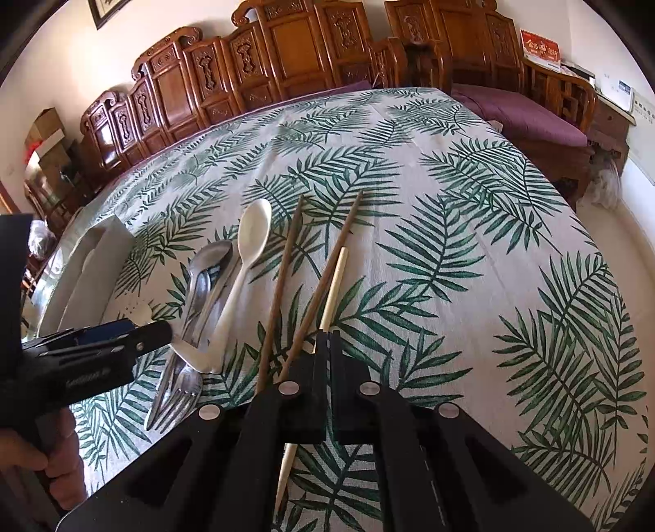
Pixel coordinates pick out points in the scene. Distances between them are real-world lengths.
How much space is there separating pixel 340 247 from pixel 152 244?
251mm

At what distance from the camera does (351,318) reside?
0.519 ft

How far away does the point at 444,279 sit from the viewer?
0.159 meters

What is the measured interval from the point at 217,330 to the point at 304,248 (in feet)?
0.307

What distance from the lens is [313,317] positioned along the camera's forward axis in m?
0.164

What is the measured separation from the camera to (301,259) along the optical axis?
197mm

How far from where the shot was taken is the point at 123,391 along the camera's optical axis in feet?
0.508

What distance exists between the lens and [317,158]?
29.0 cm

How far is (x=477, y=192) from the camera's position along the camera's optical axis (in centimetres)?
20.0

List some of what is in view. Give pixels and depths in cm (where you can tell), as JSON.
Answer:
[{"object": "table", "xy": [450, 246], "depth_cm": 17.3}, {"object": "metal fork", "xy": [184, 389], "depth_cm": 14.9}, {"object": "purple-cushioned bench", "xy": [528, 115]}, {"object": "pale chopstick", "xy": [335, 282], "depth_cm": 17.3}]

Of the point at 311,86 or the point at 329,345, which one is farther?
the point at 311,86

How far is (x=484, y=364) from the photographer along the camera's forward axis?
0.120 metres

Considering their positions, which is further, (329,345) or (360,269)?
(360,269)

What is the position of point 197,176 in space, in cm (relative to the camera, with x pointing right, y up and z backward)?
(-21.6, 16.7, -36.0)

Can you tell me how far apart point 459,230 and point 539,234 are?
82 millimetres

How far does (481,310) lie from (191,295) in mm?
225

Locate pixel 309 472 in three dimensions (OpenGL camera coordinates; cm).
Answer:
(-0.9, -10.6, -10.7)

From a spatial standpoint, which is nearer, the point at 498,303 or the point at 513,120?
the point at 498,303
